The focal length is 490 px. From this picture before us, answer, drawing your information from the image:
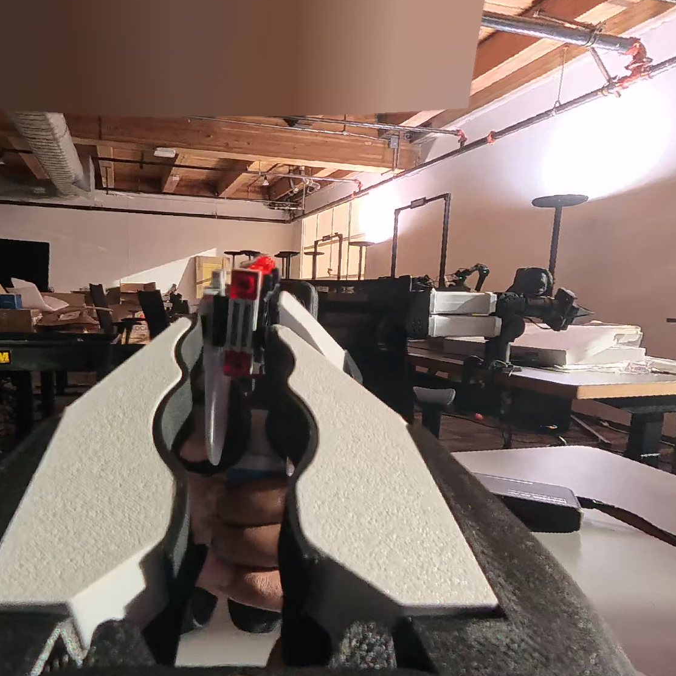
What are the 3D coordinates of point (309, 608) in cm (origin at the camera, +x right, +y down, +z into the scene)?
(-0.5, 4.4, 7.6)

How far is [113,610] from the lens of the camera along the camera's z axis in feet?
0.193

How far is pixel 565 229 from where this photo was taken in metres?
4.911

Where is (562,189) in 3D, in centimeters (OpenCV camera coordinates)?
(190.2, -127.5, 498.2)

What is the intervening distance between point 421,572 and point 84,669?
1.79 inches

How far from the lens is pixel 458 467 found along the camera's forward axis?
0.299ft

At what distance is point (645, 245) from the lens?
14.118ft

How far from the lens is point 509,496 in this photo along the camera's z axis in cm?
47.8

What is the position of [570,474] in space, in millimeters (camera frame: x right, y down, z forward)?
(260, 165, 627)

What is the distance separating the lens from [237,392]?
0.217 meters

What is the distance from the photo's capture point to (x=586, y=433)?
4.317 metres

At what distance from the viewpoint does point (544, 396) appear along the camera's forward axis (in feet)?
4.376

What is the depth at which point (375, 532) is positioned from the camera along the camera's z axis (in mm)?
75
